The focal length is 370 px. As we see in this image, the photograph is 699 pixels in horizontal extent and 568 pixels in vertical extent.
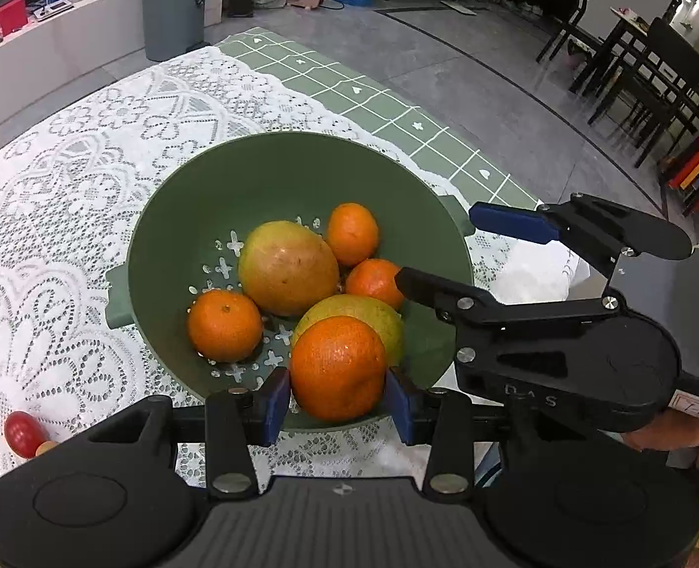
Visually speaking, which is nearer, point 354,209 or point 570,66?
point 354,209

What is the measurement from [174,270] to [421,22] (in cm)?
238.3

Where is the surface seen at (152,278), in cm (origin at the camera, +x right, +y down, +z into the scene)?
(-11.0, -0.3, 18.5)

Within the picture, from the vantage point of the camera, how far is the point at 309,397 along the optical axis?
13.9cm

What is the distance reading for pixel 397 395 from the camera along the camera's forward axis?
0.121 metres

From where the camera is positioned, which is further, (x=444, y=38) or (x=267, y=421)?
(x=444, y=38)

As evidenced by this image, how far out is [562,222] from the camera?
6.93 inches

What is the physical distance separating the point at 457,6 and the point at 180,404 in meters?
3.417

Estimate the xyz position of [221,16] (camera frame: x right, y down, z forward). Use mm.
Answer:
(-616, -1318, 1380)

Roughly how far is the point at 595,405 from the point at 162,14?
4.968 ft

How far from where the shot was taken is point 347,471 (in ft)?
0.698

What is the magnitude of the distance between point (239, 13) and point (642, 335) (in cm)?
196.6

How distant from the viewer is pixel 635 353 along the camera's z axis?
101 mm

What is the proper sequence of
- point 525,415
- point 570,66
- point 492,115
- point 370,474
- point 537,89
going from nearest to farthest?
point 525,415 < point 370,474 < point 492,115 < point 537,89 < point 570,66

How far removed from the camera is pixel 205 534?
45 mm

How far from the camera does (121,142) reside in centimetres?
31.2

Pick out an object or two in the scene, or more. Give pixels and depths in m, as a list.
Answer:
- green perforated colander (220, 174): 0.229 m
- orange (337, 367): 0.138 m

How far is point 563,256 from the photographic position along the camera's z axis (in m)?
0.364
